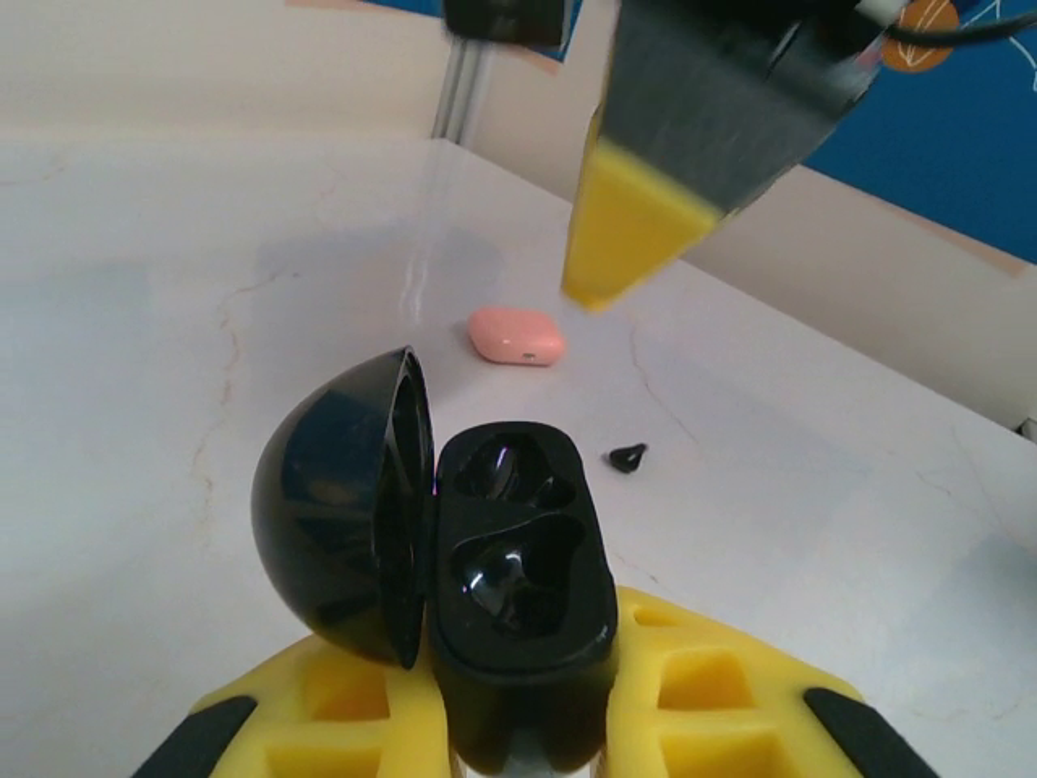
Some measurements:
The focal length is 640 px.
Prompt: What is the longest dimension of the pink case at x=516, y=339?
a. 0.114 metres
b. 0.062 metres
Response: b

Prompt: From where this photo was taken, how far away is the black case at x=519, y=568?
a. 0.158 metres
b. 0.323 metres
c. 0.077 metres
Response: c

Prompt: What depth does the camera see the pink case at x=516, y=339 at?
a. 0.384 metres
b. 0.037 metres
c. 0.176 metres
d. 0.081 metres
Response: a

